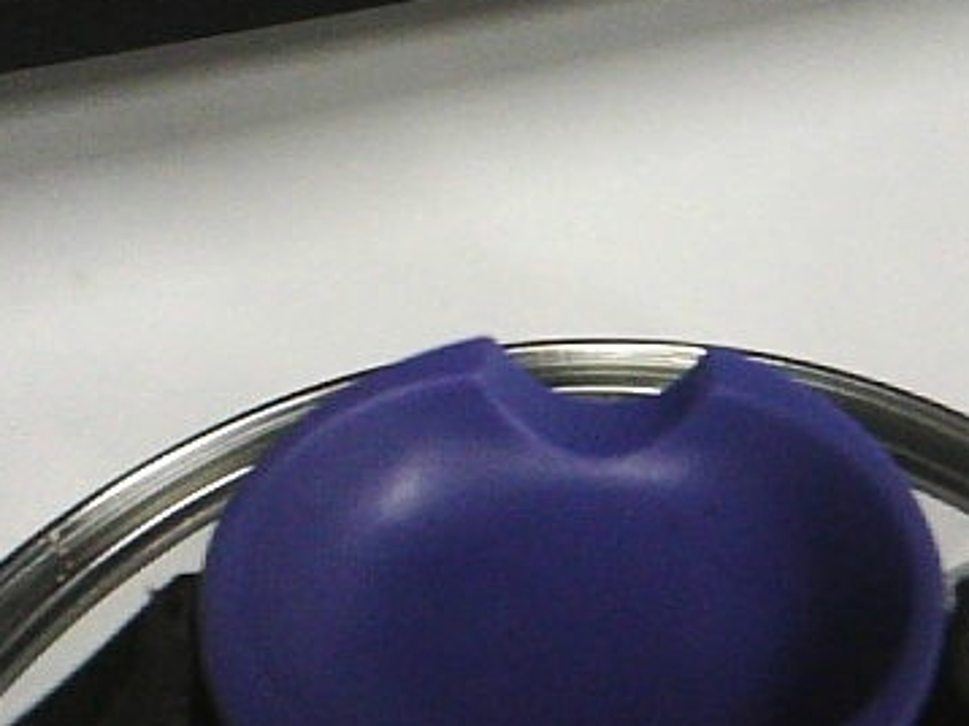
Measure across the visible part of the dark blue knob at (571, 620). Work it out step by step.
True size ~ 5.3 cm
Endpoints: (203, 608), (939, 633)
Apparent size = sqrt((939 - 203)**2 + (633 - 608)**2) = 736 px
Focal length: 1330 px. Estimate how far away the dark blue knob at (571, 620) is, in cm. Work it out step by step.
Distance = focal length * true size / apparent size = 1330 * 5.3 / 736 = 9.6 cm
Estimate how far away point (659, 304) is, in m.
0.456
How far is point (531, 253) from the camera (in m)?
0.424
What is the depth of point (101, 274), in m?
0.361
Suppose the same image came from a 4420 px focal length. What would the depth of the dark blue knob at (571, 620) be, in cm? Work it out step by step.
Distance = focal length * true size / apparent size = 4420 * 5.3 / 736 = 31.8 cm
